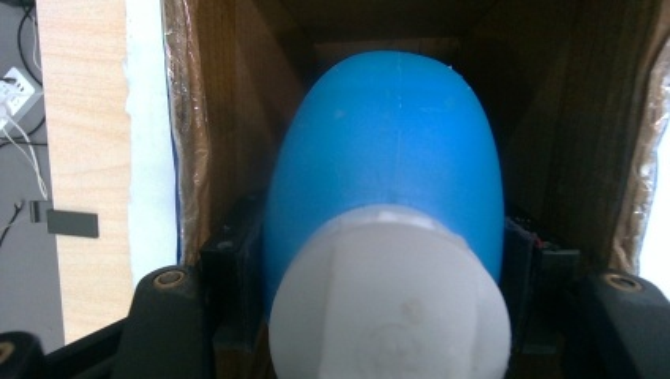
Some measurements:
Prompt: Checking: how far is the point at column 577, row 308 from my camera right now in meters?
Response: 0.062 m from the camera.

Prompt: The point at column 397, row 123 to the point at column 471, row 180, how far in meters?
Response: I get 0.020 m.

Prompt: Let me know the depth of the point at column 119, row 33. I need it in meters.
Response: Looks like 0.253 m.

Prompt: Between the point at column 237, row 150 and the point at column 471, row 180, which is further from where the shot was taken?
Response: the point at column 237, row 150

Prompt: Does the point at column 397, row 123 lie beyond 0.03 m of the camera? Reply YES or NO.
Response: YES.

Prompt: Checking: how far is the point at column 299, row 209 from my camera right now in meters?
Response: The camera is 0.072 m from the point at column 299, row 209.

